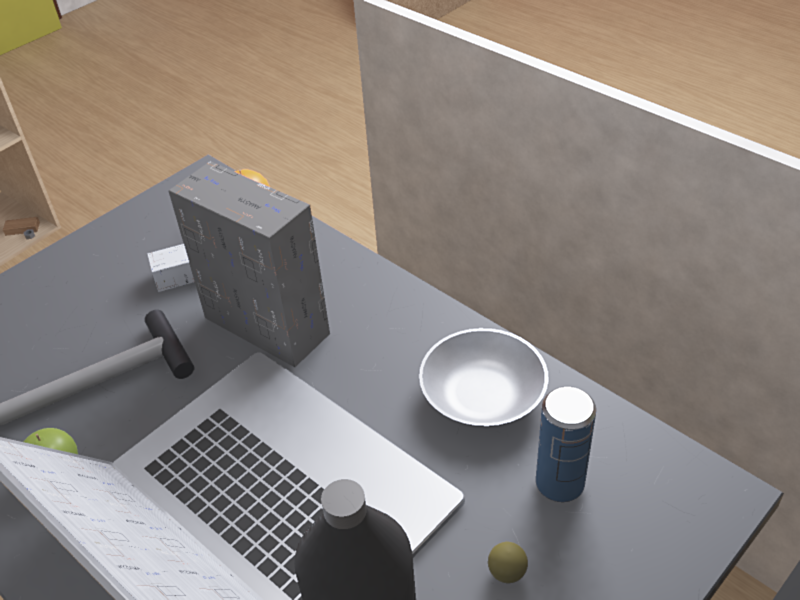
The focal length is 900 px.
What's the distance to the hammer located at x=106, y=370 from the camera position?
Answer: approximately 110.8 centimeters
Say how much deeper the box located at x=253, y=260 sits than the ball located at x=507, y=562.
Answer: approximately 15.0 centimeters
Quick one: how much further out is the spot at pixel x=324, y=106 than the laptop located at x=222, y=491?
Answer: approximately 193.7 centimeters
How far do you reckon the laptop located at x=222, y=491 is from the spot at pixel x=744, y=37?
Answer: approximately 275.0 centimeters
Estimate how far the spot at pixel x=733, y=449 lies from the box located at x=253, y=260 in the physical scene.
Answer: approximately 92.8 centimeters
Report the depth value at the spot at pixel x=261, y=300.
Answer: approximately 107.1 centimeters
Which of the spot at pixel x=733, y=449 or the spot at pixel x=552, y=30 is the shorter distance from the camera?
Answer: the spot at pixel x=733, y=449
